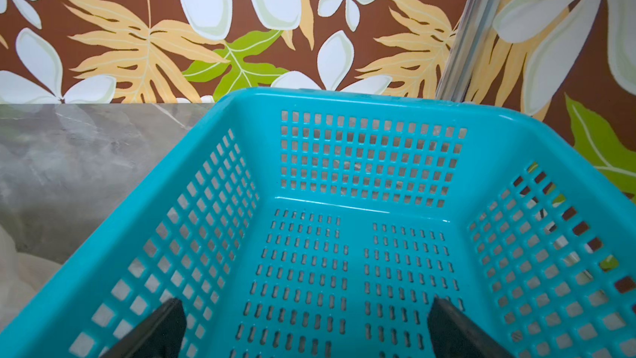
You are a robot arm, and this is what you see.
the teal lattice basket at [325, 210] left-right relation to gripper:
right
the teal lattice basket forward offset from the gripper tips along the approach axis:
15.3 cm
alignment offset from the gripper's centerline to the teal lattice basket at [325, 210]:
1.9 cm right, 6.5 cm down
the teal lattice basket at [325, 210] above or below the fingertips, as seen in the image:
above
